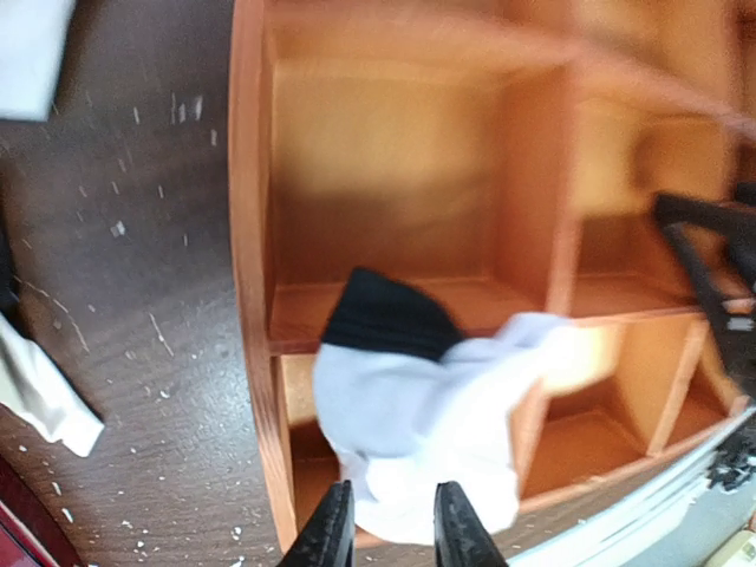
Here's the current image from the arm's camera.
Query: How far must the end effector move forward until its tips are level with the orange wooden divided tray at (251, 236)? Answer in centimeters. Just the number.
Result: 2.2
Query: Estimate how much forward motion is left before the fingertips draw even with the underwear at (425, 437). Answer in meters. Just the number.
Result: 0.006
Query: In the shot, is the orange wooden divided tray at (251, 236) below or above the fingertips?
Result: above
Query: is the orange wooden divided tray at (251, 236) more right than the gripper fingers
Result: no
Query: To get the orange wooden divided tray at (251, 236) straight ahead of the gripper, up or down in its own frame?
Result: up
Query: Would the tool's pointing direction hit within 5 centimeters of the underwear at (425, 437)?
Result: yes
